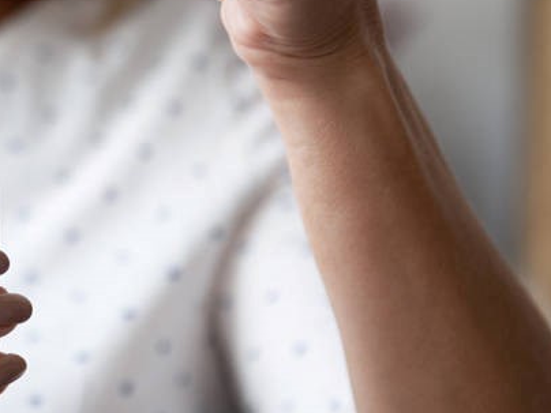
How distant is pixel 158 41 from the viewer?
1.09 meters

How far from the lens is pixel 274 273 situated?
0.98 m

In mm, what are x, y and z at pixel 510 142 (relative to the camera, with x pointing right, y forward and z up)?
(256, 2331, 72)

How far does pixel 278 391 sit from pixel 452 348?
17 centimetres

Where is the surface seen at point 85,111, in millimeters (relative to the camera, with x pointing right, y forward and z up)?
(-98, 1054, 49)

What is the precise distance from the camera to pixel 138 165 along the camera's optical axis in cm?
102

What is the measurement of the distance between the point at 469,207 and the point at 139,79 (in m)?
0.30

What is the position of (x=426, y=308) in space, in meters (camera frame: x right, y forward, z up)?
(0.06, 0.81, -0.04)

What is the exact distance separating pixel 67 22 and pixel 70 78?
5cm

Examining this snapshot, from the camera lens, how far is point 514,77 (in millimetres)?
2316

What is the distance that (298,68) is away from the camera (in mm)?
745

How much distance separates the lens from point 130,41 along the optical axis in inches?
42.6

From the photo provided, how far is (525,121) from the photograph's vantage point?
7.69 feet

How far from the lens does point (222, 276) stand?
3.32 feet

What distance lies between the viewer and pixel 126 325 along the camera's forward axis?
3.20 ft
